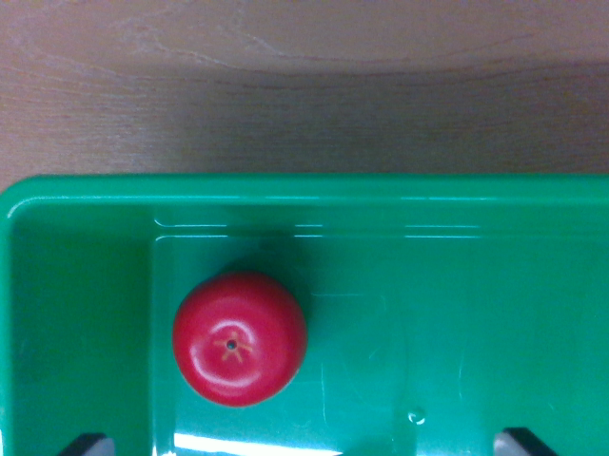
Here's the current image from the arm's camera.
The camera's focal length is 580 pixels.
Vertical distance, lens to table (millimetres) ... 371
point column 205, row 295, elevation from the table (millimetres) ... 64
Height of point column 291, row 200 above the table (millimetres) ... 128
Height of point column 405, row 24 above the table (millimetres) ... 0
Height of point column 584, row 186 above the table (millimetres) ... 132
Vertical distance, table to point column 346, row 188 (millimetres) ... 130
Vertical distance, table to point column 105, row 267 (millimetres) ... 55
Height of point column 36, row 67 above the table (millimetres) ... 0
